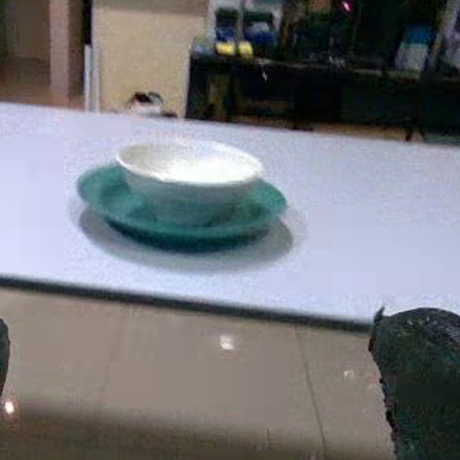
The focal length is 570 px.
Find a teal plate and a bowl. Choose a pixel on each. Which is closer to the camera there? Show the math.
Teal plate: at (105, 190), depth ~ 60.2 cm
Bowl: at (191, 183), depth ~ 51.1 cm
Compare the depths: 51.1 < 60.2
Closer: bowl
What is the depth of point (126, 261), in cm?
50.7
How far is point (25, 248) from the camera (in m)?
0.520
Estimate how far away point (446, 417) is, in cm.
7.8
